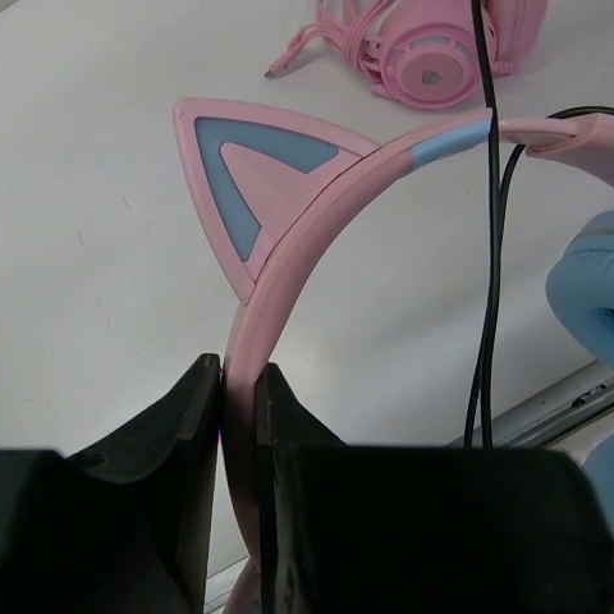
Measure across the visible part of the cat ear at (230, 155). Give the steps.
Physical size: about 4.6 cm
Endpoints: (174, 107), (300, 214)
Size in pixels = sqrt((300 - 174)^2 + (214 - 107)^2) = 165 px
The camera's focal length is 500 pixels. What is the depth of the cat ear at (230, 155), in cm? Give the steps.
Depth = focal length * physical size / size in pixels = 500 * 4.6 / 165 = 13.9 cm
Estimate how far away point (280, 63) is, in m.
0.526
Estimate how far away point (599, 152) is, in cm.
15.1
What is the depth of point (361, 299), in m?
0.496
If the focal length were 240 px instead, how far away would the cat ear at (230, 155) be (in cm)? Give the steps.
Depth = focal length * physical size / size in pixels = 240 * 4.6 / 165 = 6.7 cm
